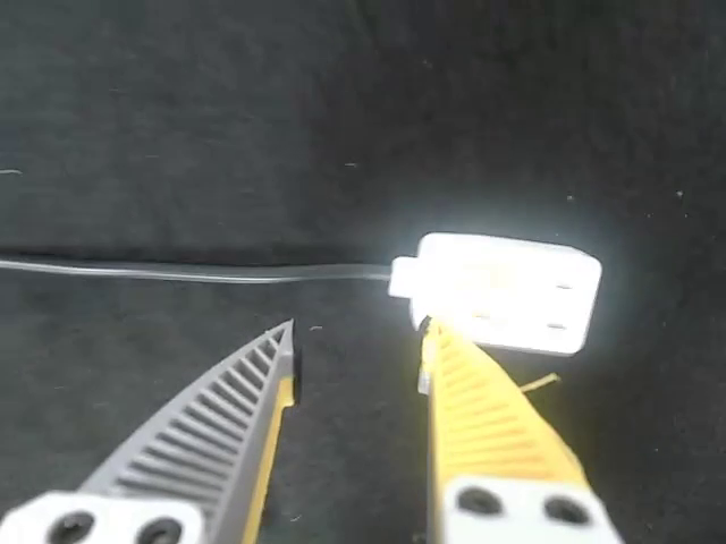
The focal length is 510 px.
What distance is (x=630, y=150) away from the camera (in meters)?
0.166

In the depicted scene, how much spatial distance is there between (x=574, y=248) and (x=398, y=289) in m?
0.060

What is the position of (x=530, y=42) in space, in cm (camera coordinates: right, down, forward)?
(5.5, -6.8, 15.9)

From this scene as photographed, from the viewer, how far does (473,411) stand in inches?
3.82

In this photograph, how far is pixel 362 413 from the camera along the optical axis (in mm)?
186

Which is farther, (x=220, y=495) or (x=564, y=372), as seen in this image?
(x=564, y=372)

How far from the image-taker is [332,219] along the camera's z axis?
6.71 inches

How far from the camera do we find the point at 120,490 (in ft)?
0.253

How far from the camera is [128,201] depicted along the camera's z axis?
0.168 m

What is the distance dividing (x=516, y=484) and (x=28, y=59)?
0.579ft

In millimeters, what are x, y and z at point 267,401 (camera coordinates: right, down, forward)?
(-16, 27, 102)

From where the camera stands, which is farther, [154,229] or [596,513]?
[154,229]

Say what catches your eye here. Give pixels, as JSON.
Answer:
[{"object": "socket", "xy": [500, 290]}]

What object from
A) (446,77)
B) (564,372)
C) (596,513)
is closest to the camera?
(596,513)

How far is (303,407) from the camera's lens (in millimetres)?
185

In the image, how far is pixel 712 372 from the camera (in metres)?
0.184

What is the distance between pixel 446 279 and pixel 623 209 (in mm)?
66

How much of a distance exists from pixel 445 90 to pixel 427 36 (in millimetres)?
17
